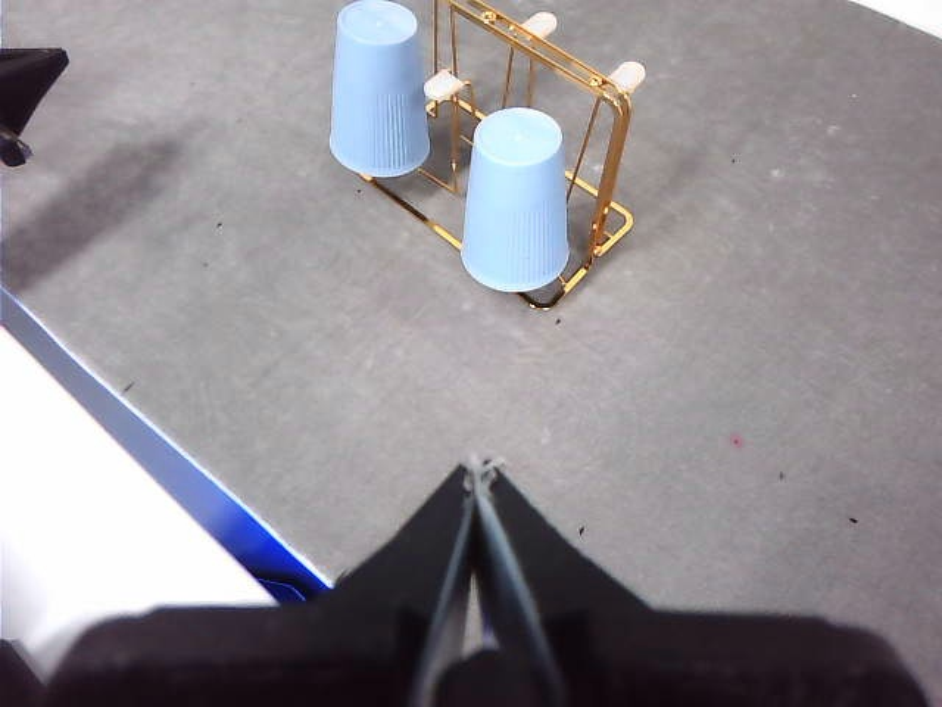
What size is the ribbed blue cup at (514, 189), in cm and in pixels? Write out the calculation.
Physical size ≈ 12.3 cm
Endpoints: (514, 108), (514, 290)
Size in pixels = 290 − 108 = 182 px
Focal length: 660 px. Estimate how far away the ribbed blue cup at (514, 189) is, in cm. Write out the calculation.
Depth = focal length × physical size / size in pixels = 660 × 12.3 / 182 = 44.6 cm
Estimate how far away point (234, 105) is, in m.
0.621
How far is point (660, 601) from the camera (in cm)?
42.9
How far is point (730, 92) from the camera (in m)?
0.637
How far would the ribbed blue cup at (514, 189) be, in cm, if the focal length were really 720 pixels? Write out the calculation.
Depth = focal length × physical size / size in pixels = 720 × 12.3 / 182 = 48.7 cm
